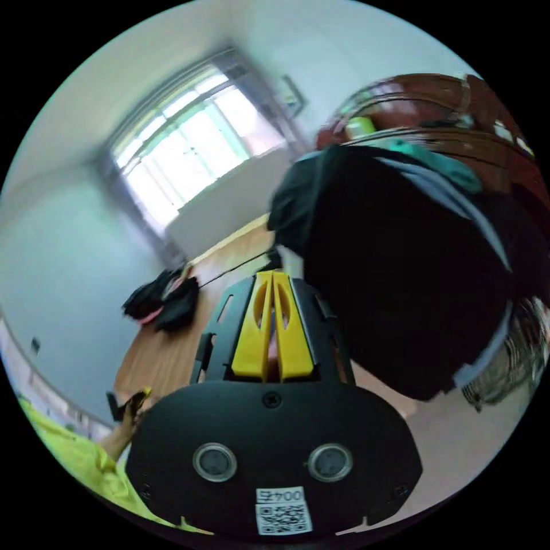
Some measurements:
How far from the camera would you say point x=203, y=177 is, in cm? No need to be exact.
182 centimetres.
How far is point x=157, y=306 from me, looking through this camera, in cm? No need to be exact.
95 centimetres.
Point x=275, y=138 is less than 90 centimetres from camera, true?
No.
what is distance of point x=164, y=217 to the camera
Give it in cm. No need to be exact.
205 centimetres.
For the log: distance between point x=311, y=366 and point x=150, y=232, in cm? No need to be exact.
287 centimetres.
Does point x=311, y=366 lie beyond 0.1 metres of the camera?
No.
